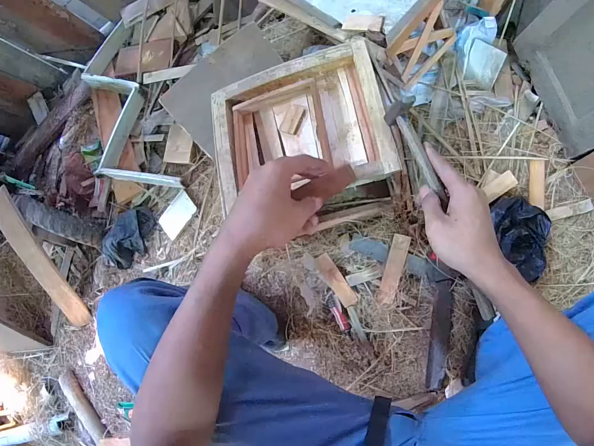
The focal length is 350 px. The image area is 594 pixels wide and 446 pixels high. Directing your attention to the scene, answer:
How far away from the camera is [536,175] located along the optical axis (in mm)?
633

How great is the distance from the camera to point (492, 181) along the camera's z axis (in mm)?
642

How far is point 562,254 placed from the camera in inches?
23.21

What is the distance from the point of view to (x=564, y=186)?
0.606 metres

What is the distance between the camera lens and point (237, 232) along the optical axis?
31.1 centimetres

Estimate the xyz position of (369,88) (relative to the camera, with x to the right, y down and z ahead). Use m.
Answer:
(0.103, -0.213, 0.504)

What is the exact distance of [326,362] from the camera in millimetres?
744

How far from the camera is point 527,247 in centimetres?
57.9

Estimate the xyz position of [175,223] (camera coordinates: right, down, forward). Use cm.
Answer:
(-34.7, -0.7, 94.1)

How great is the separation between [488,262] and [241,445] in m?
0.356

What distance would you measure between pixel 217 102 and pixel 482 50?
0.617 meters

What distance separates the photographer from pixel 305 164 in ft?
1.285

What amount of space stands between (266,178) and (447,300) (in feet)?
1.673

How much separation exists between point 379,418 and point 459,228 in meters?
0.277

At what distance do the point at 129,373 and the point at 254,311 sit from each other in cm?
32.4

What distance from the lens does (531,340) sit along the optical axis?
0.267m

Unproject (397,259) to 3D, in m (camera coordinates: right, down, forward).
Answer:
(0.205, 0.074, 0.685)
